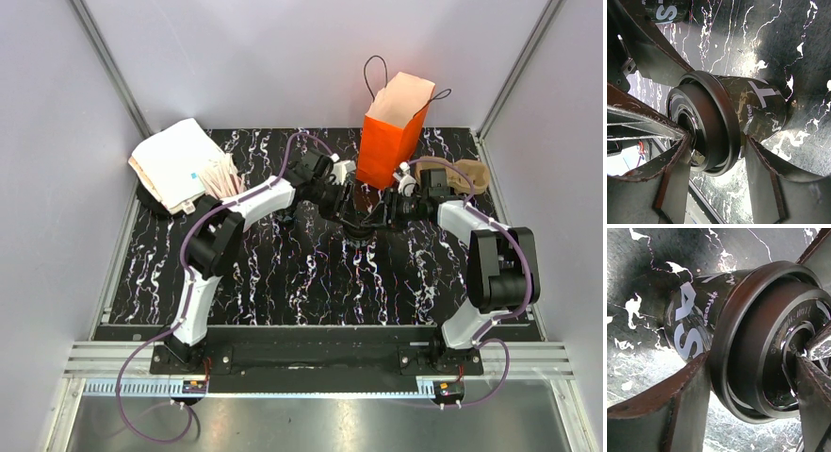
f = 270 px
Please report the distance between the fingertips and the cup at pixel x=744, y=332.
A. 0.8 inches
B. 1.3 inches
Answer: B. 1.3 inches
